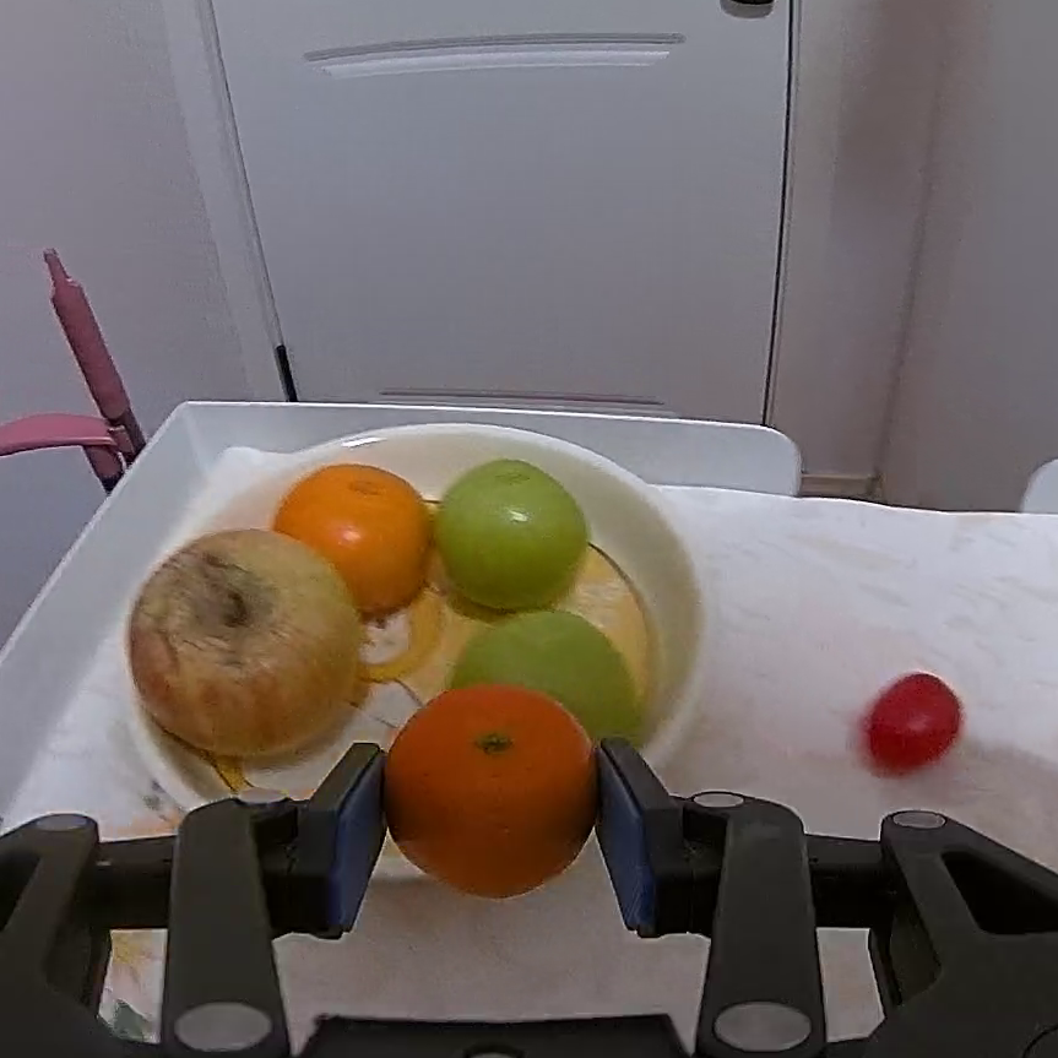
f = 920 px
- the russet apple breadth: 2.8 inches
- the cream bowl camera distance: 12.5 inches
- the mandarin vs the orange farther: the orange
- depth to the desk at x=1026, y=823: 9.9 inches
